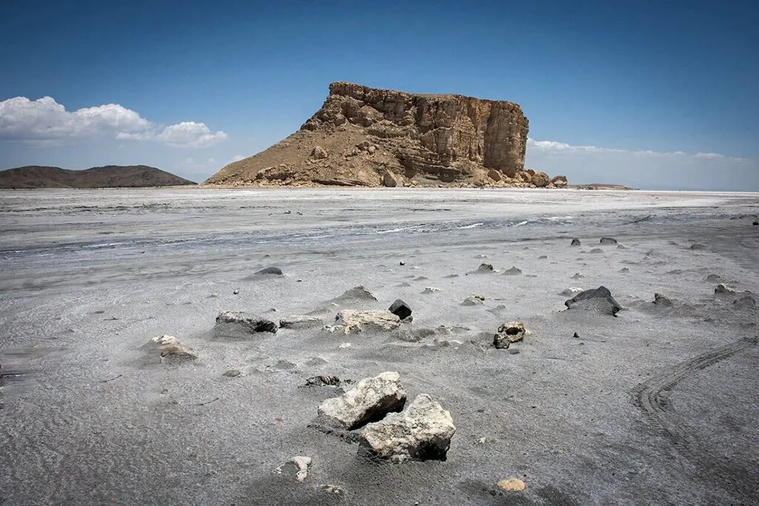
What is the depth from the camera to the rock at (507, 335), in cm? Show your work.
Edges: (492, 344), (524, 327)
Real span parallel to the image plane ≈ 22.7 cm
Span in pixels = √((524 − 492)² + (344 − 327)²) = 36 px
Focal length ≈ 460 px
Distance = focal length × real span ÷ span in pixels = 460 × 22.7 ÷ 36 = 290.1 cm
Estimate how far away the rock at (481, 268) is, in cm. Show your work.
Edges: (469, 271), (494, 271)
Real span parallel to the image plane ≈ 28.8 cm
Span in pixels = 494 − 469 = 25 px
Distance = focal length × real span ÷ span in pixels = 460 × 28.8 ÷ 25 = 529.9 cm
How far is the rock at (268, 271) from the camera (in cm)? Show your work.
Edges: (254, 273), (282, 274)
Real span parallel to the image plane ≈ 29.8 cm
Span in pixels = √((282 − 254)² + (274 − 273)²) = 28 px
Distance = focal length × real span ÷ span in pixels = 460 × 29.8 ÷ 28 = 489.6 cm
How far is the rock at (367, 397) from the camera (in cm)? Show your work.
Edges: (318, 416), (401, 382)
Real span parallel to the image plane ≈ 36.7 cm
Span in pixels = √((401 − 318)² + (416 − 382)²) = 90 px
Distance = focal length × real span ÷ span in pixels = 460 × 36.7 ÷ 90 = 187.6 cm
